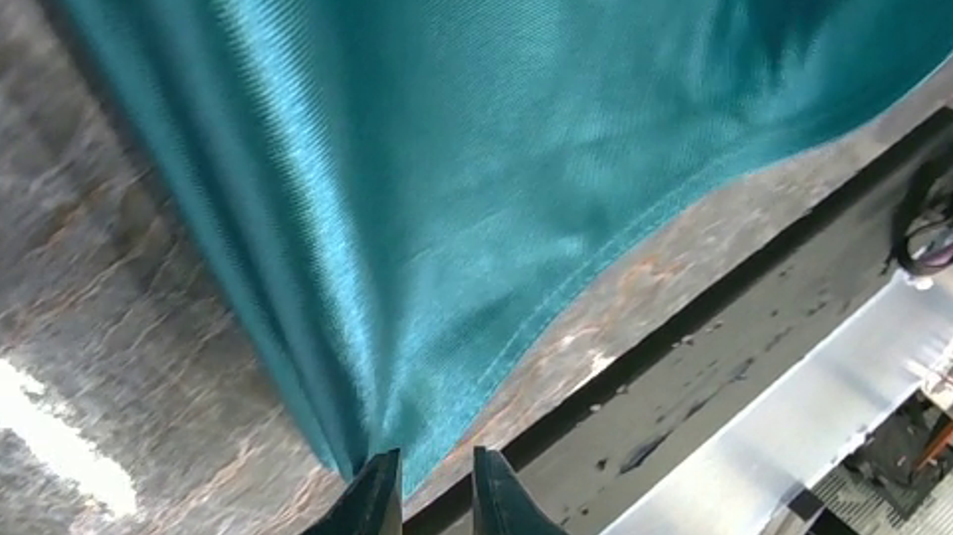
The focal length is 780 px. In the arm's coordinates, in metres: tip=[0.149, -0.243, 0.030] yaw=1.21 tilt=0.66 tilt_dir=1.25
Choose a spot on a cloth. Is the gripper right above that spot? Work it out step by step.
Cloth: at (413, 106)
Where the gripper would land: (376, 402)
Gap right in the picture ≈ 0.018 m
Gap up in the picture ≈ 0.058 m
Picture right, in the arm's axes = (cos(yaw), sin(yaw)) = (cos(1.21), sin(1.21)) = (0.353, 0.936)
Picture up, in the arm's axes = (-sin(yaw), cos(yaw)) = (-0.936, 0.353)
Move = gap right × picture right + gap up × picture up = 0.018 × (0.353, 0.936) + 0.058 × (-0.936, 0.353) = (-0.048, 0.037) m
Target = tip + move = (0.149, -0.243) + (-0.048, 0.037) = (0.101, -0.206) m
Distance to move = √((-0.048)² + 0.037²) = 0.061 m
Lined up (within 0.02 m)? 0.061 ≥ 0.02, so no
